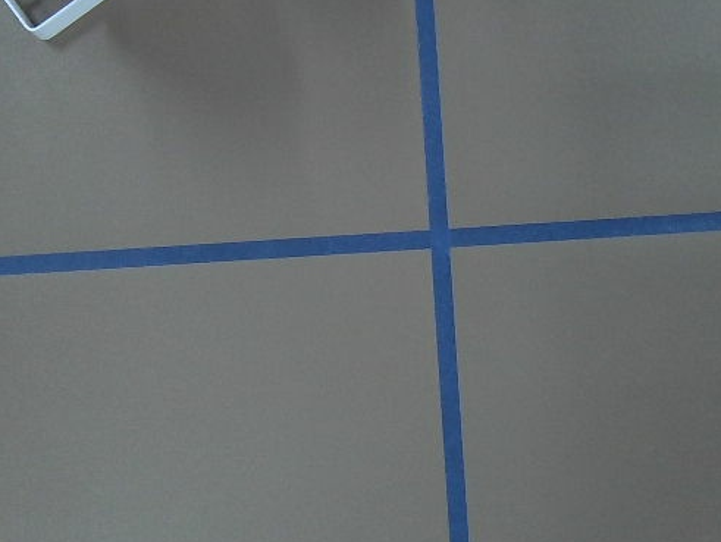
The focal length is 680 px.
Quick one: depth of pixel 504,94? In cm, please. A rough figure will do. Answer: 36 cm
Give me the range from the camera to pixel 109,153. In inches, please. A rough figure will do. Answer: 14 in
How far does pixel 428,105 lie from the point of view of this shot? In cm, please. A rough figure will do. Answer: 36 cm
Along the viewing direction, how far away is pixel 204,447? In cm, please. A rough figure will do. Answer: 36 cm
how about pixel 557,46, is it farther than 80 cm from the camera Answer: nope
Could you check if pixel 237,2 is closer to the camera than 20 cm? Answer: nope
